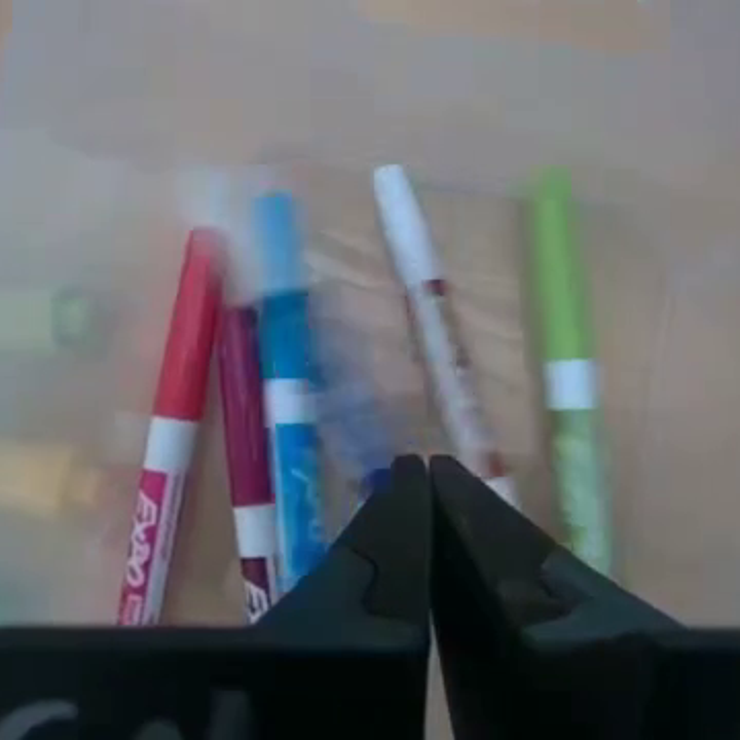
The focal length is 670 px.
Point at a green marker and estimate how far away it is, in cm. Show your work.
Pixel: (553, 249)
Opposite edges: (546, 377), (596, 370)
Apparent size = sqrt((596 - 546)^2 + (377 - 370)^2) = 50 px
Physical size ≈ 1.3 cm
Depth = focal length * physical size / apparent size = 670 * 1.3 / 50 = 17.4 cm
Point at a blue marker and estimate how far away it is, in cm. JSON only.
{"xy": [284, 305], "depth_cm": 16.7}
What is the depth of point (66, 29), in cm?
18.4
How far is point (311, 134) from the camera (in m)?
0.18
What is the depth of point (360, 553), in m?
0.07
